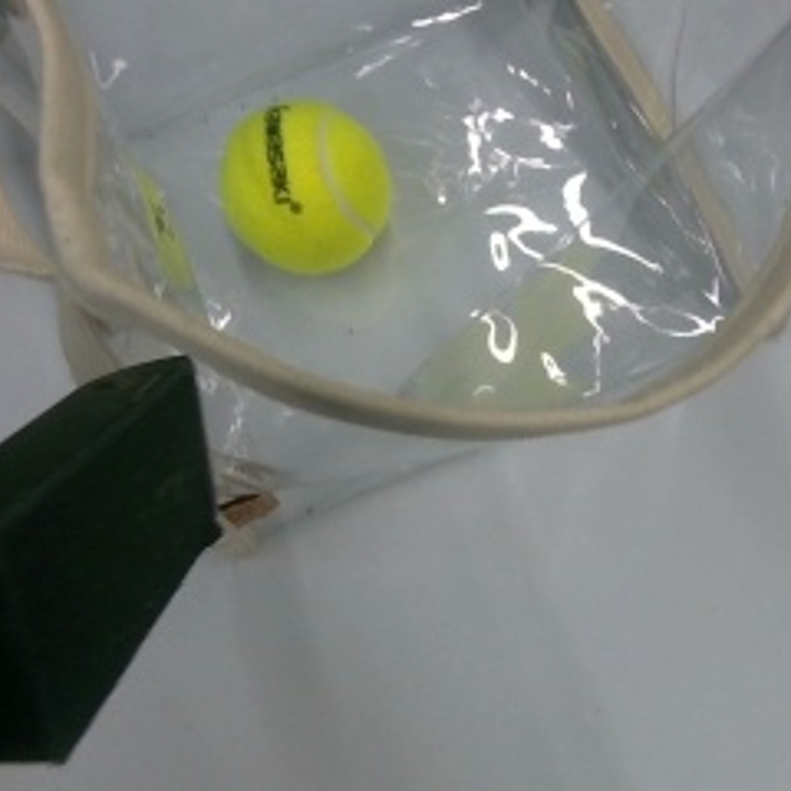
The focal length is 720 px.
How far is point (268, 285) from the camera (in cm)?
31.9
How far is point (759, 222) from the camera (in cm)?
32.1
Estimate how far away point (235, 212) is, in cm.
28.1
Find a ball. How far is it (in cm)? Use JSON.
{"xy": [304, 186], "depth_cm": 27.2}
